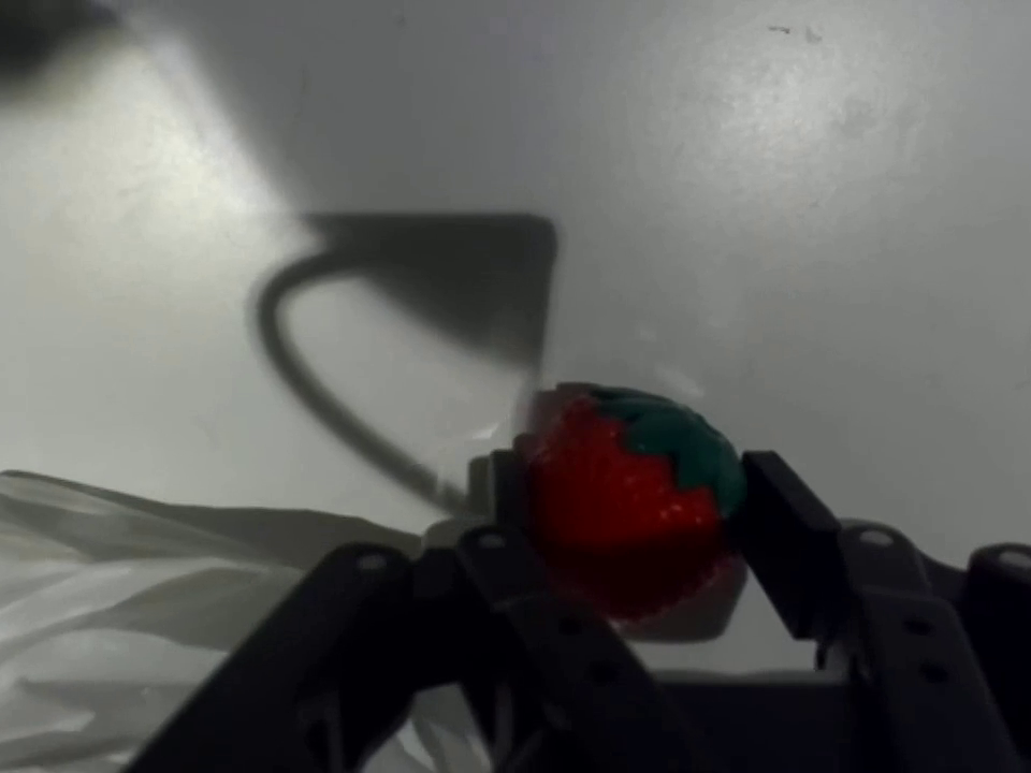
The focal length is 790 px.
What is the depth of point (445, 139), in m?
0.166
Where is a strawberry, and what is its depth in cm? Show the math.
Pixel: (619, 487)
Edge pixels: (548, 424), (712, 570)
Apparent size = √((712 − 548)² + (570 − 424)²) = 220 px
Physical size ≈ 4.2 cm
Distance = focal length × physical size ÷ apparent size = 790 × 4.2 ÷ 220 = 15.1 cm
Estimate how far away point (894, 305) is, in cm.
17.7
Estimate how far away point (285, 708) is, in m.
0.088
